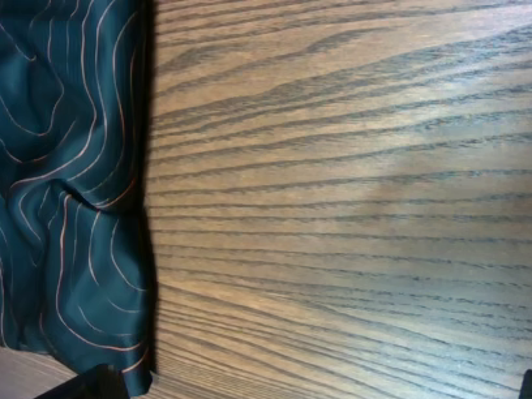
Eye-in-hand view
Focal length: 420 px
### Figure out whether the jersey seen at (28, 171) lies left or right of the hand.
Left for the jersey seen at (28, 171).

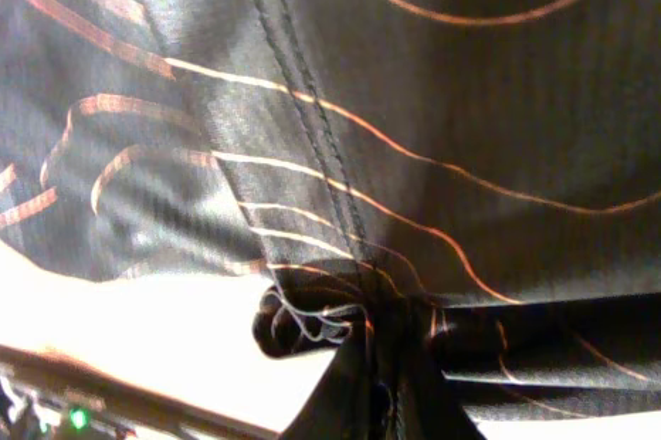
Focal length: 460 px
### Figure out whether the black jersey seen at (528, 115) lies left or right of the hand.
Right for the black jersey seen at (528, 115).

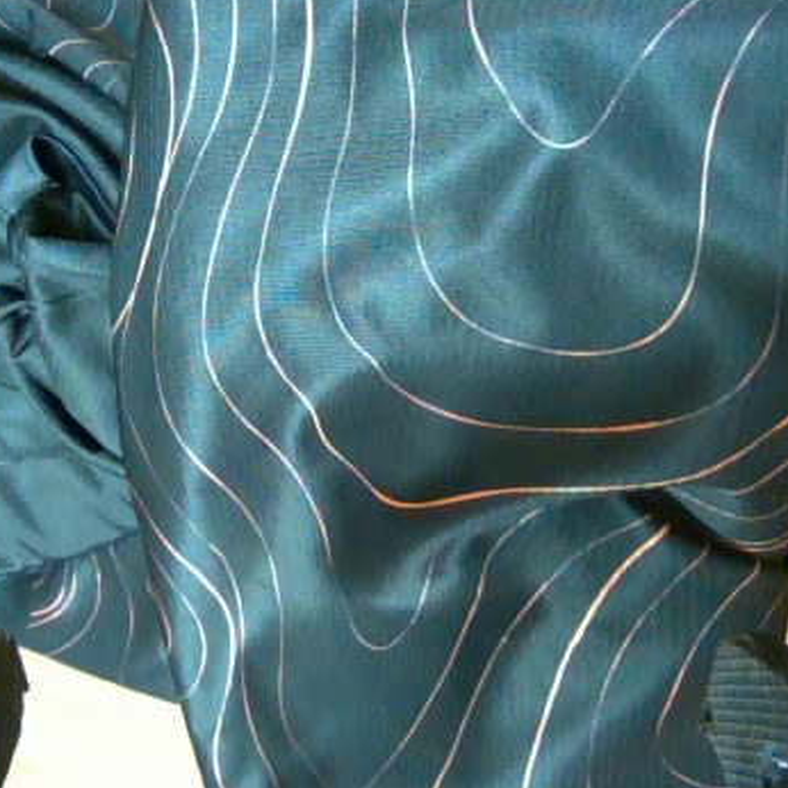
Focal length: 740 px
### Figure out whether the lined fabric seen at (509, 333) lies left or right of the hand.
Right for the lined fabric seen at (509, 333).

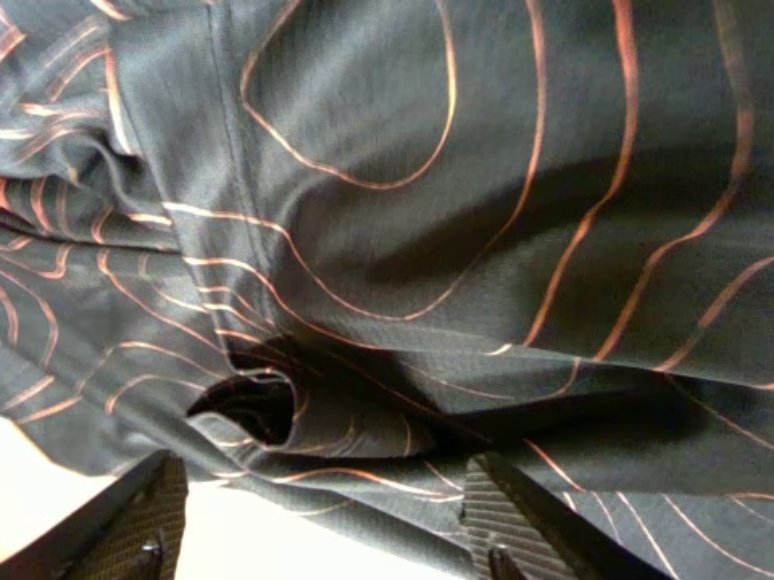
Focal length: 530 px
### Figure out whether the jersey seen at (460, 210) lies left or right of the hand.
Right for the jersey seen at (460, 210).

